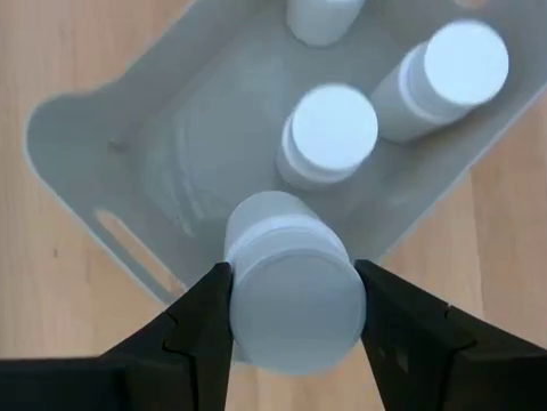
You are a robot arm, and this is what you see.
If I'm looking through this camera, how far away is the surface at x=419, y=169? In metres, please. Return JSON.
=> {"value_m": 0.215}
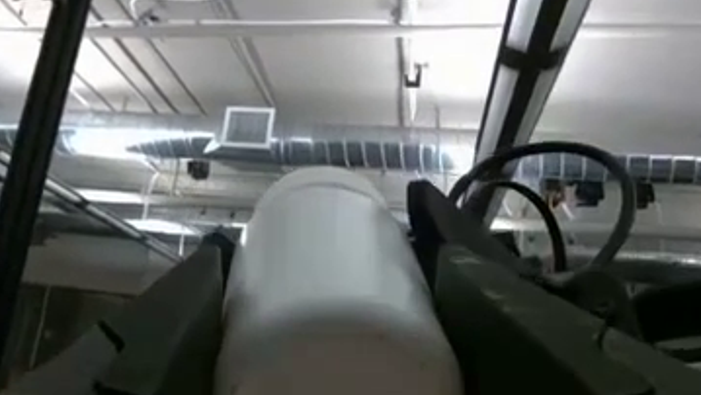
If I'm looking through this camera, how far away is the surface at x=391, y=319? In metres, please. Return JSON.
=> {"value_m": 0.084}
